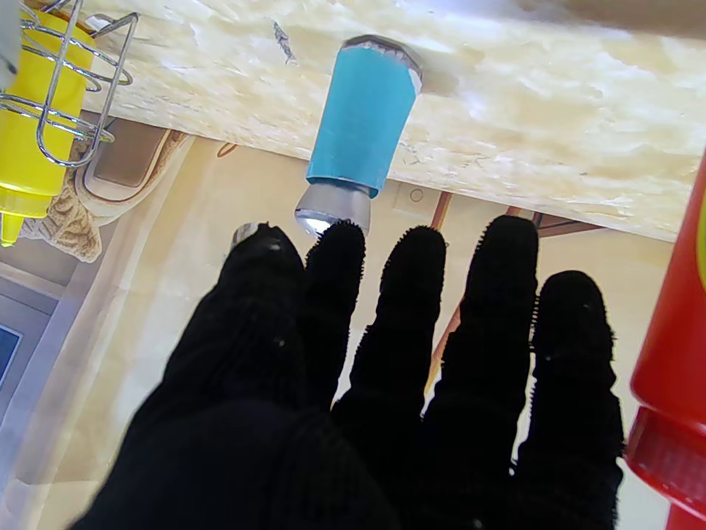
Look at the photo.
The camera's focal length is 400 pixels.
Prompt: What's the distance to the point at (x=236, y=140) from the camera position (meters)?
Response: about 0.471 meters

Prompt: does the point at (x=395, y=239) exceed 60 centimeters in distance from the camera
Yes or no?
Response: no

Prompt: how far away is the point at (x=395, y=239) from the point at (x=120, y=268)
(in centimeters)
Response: about 34.8 centimeters

